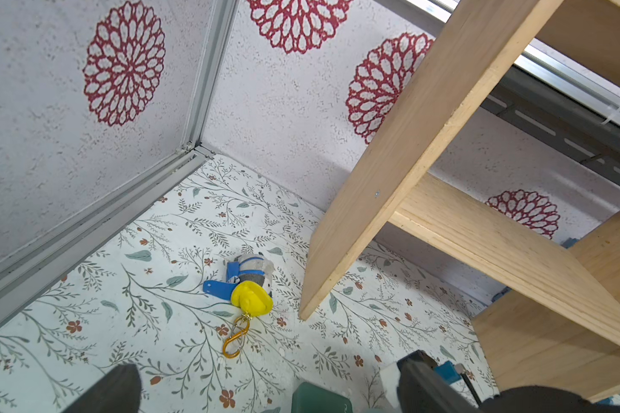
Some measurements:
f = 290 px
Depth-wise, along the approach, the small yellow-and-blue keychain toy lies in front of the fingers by 237 mm.
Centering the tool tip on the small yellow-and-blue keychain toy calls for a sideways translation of 44 mm left.
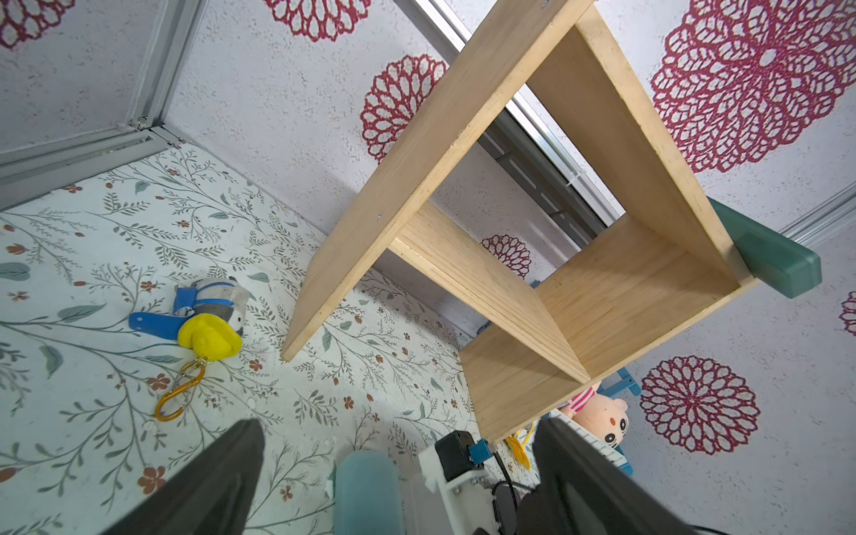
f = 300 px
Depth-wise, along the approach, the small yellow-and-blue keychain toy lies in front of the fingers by 196 mm.
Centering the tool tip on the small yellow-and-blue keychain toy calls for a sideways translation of 204 mm left.
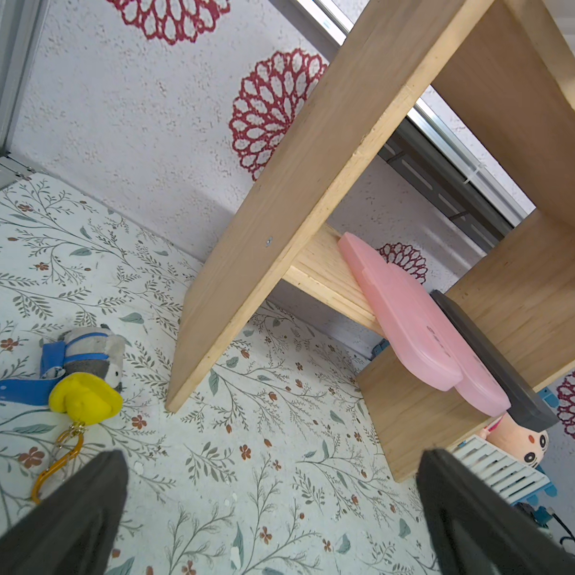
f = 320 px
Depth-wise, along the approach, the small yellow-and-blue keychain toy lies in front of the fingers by 151 mm.
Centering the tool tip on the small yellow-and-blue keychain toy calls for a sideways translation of 176 mm left.
